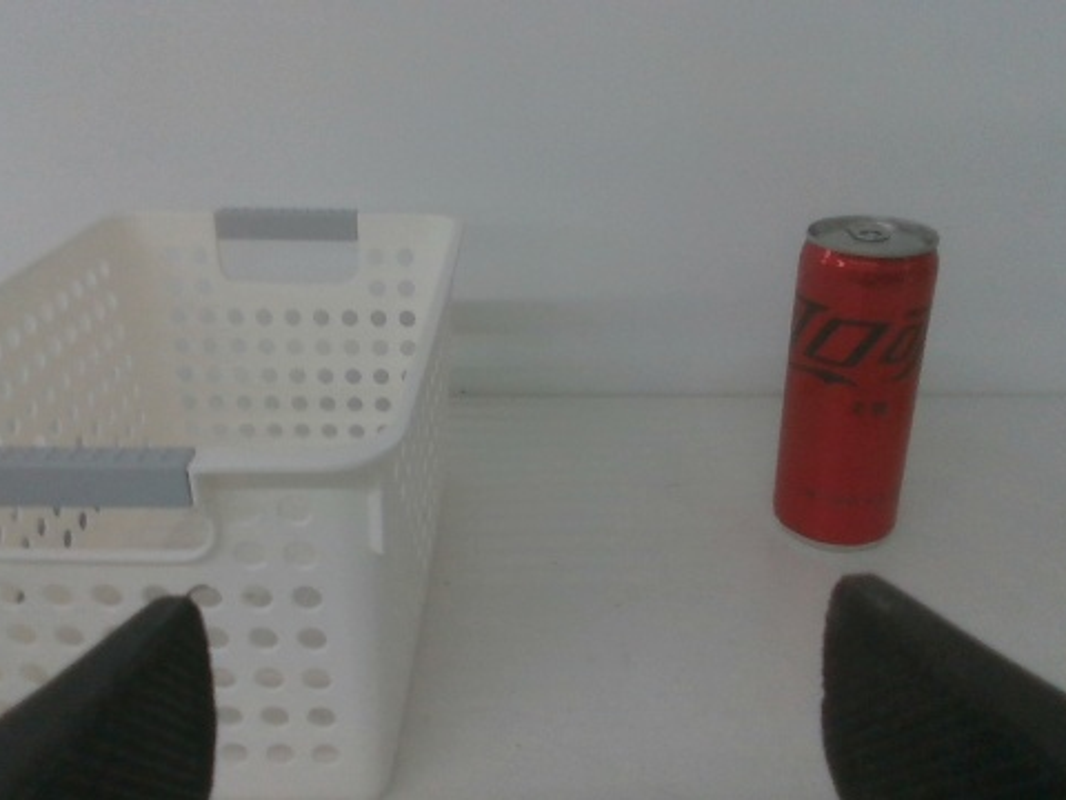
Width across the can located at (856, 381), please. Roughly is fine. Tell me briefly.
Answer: Looks like 5cm.
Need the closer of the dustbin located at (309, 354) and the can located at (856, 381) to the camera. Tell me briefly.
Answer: I'd say the can.
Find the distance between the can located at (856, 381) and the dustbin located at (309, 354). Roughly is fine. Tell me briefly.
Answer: About 28cm apart.
